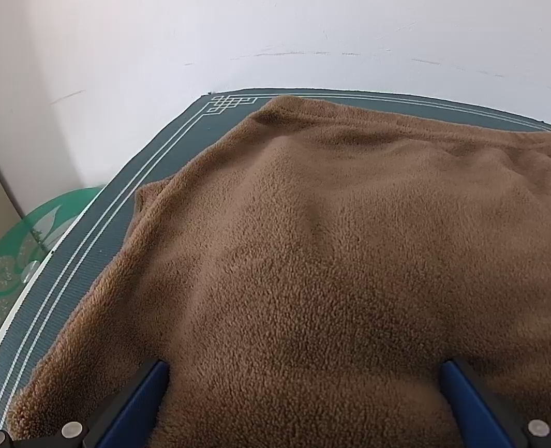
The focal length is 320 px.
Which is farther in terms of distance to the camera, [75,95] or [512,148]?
[75,95]

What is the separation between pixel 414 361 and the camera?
0.090 m

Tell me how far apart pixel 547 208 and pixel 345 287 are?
131mm

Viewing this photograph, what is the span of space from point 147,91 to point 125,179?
27.6 centimetres

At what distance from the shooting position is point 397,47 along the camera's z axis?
37.3 centimetres

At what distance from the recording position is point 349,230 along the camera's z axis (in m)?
0.122

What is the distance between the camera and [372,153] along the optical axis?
18.7 cm

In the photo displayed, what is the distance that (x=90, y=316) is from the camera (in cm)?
10.5

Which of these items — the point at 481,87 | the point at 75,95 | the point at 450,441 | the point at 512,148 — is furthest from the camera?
the point at 75,95

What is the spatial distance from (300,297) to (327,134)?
137mm

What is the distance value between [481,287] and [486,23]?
0.423 m

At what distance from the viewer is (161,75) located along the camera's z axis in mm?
466

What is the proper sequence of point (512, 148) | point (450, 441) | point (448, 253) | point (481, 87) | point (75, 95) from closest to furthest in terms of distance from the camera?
1. point (450, 441)
2. point (448, 253)
3. point (512, 148)
4. point (481, 87)
5. point (75, 95)

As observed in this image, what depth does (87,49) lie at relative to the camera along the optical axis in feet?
1.415

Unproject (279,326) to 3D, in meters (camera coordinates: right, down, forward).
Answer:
(0.001, 0.032, 0.096)

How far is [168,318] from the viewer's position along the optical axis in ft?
0.382

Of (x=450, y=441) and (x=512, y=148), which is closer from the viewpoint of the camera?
(x=450, y=441)

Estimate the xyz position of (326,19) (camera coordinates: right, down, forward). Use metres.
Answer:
(0.061, -0.284, 0.368)

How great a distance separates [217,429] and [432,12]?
18.96 inches

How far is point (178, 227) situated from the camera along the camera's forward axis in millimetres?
150

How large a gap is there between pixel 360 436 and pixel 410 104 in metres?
0.414

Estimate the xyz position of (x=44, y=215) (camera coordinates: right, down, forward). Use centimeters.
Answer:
(-53.2, -3.8, 58.9)

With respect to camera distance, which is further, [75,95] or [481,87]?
[75,95]
